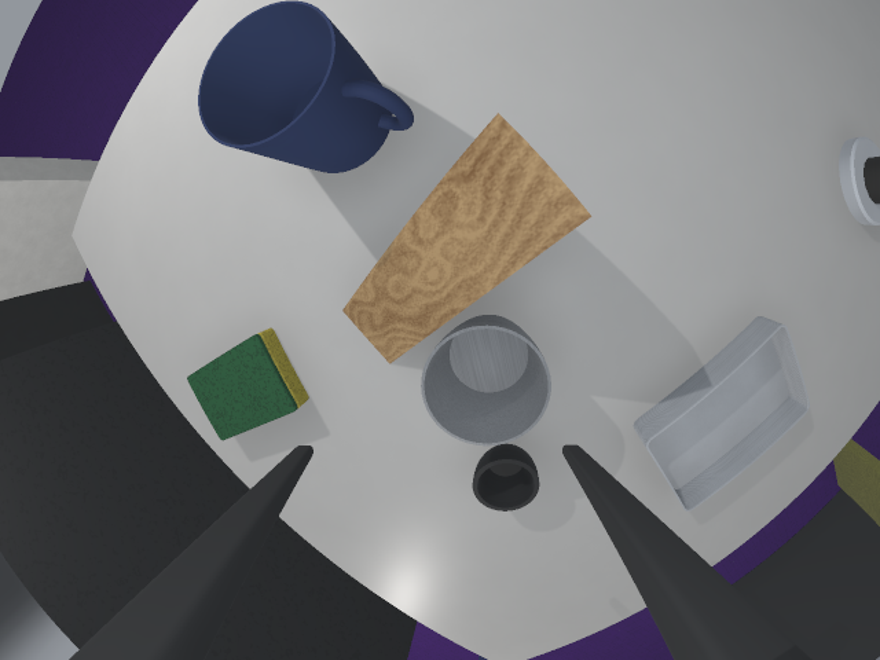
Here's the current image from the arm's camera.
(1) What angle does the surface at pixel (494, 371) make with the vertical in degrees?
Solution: about 90 degrees
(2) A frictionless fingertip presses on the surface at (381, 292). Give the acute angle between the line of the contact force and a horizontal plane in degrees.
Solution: about 54 degrees
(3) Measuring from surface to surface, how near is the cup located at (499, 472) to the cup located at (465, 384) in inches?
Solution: about 1.3 inches
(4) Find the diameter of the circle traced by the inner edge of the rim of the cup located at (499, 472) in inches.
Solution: about 1.7 inches
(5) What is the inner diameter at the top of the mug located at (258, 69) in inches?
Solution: about 3.4 inches
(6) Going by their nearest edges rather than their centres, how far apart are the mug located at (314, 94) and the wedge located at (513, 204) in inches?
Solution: about 1.9 inches
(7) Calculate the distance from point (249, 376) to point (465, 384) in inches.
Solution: about 7.2 inches
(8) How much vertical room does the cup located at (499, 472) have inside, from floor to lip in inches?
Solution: about 1.4 inches
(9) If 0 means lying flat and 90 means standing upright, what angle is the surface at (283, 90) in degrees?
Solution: about 89 degrees
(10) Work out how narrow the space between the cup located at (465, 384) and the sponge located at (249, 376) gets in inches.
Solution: about 4.9 inches
